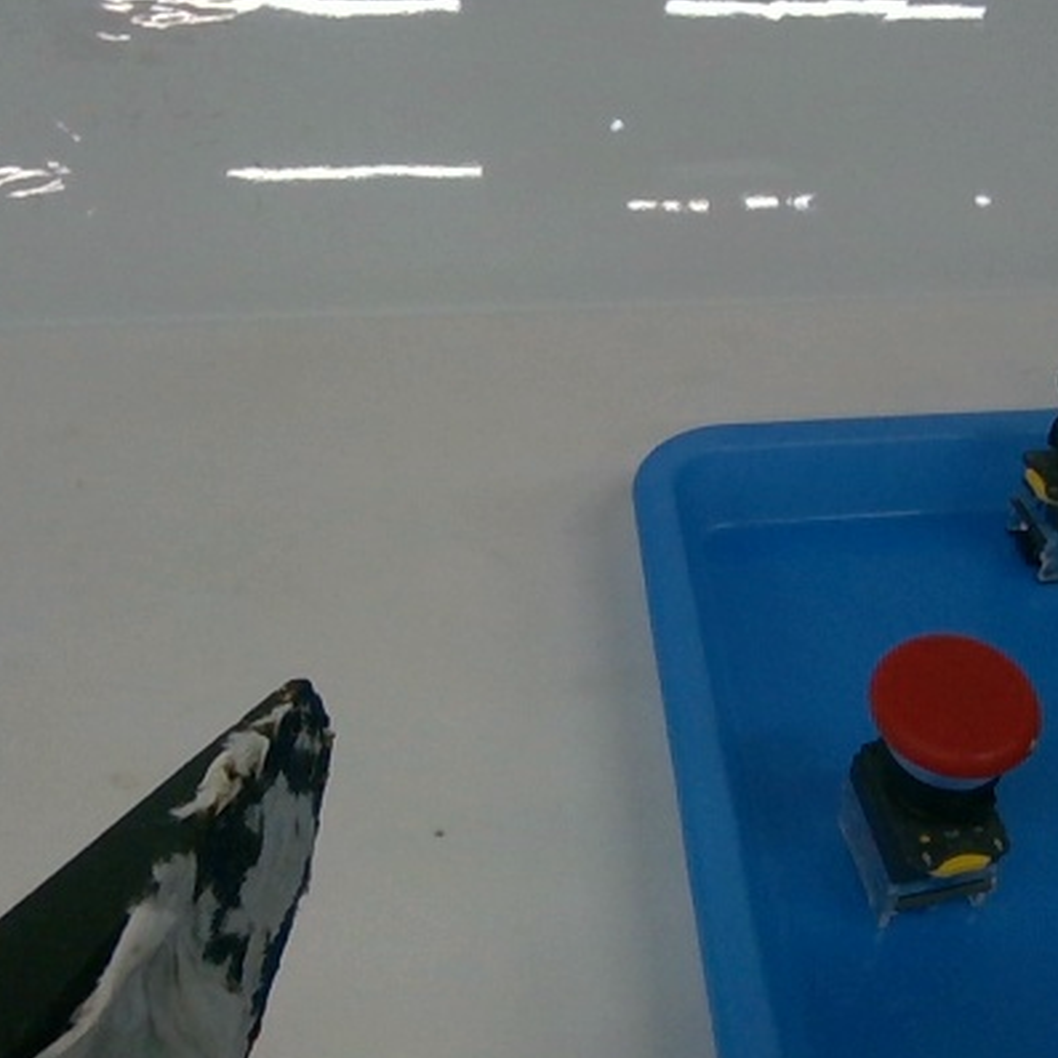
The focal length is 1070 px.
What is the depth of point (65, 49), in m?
0.45
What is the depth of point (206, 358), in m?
0.47
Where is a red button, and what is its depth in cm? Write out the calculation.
Pixel: (955, 715)
Edges: (871, 679), (1038, 734)
Apparent size = √((1038 - 871)² + (734 - 679)²) = 176 px
Actual size ≈ 3.8 cm
Distance = focal length · actual size / apparent size = 1070 · 3.8 / 176 = 23.1 cm
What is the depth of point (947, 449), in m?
0.39
